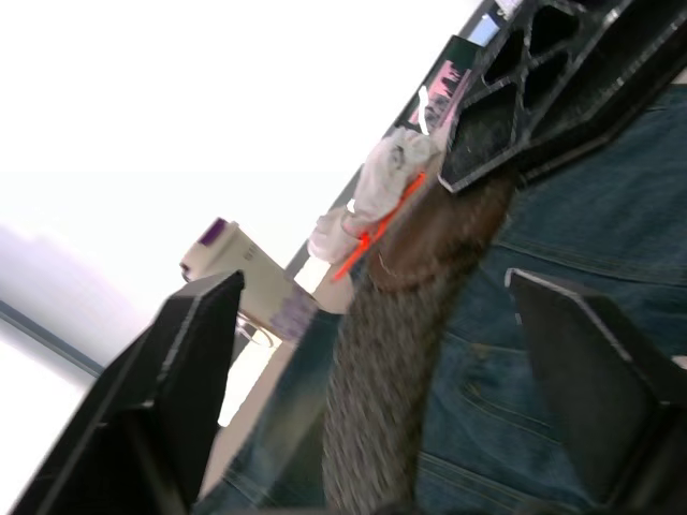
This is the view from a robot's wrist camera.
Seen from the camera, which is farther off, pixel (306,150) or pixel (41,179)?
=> Pixel (306,150)
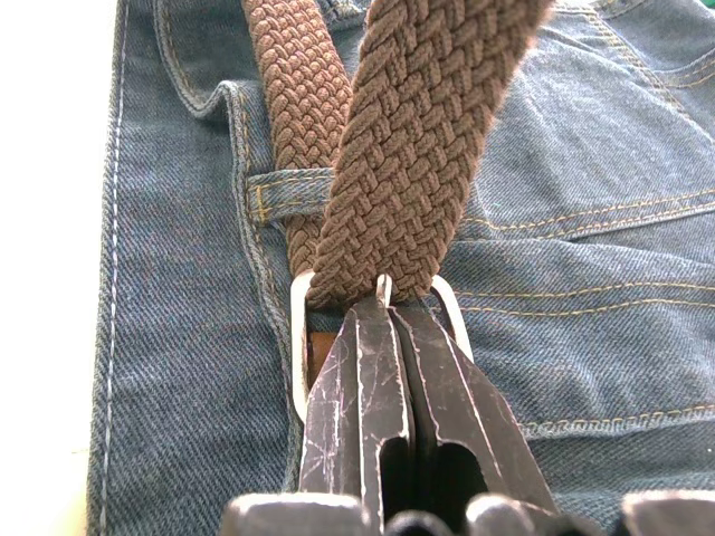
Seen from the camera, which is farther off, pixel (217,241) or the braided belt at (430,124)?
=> Pixel (217,241)
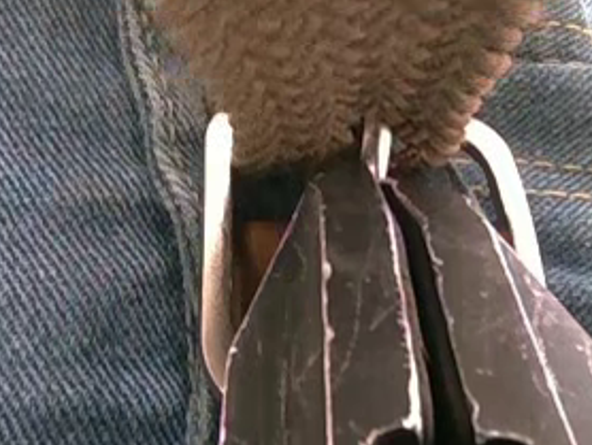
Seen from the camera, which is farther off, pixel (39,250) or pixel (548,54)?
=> Pixel (548,54)
